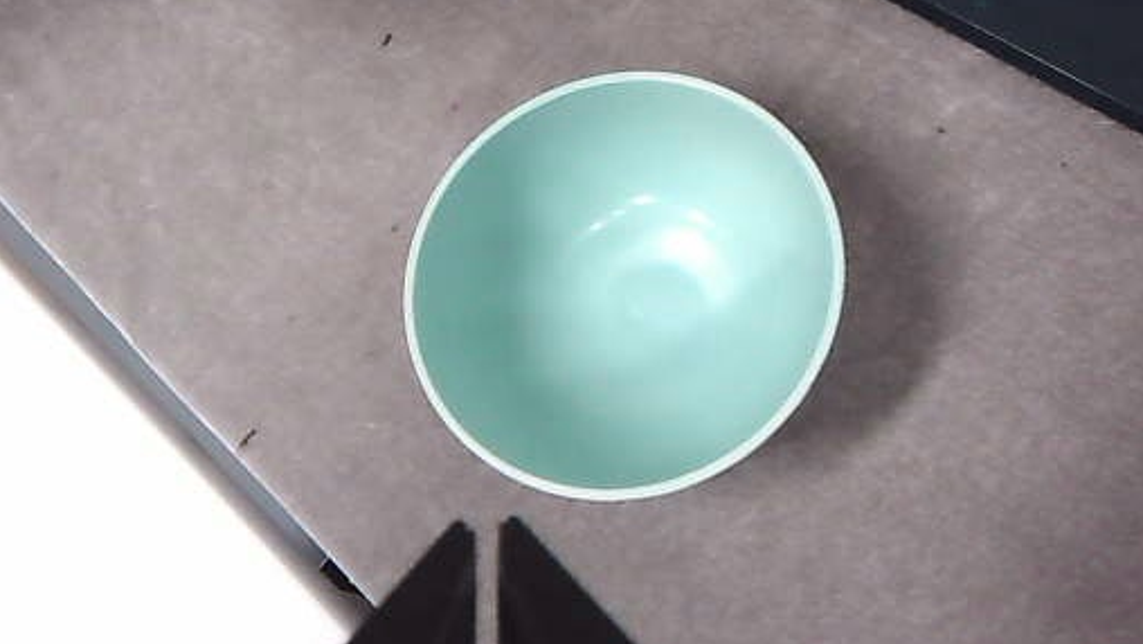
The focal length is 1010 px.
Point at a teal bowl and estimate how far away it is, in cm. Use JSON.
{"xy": [626, 273], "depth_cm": 32.4}
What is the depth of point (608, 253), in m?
0.326
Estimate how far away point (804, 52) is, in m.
0.327
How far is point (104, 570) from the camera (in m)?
0.367
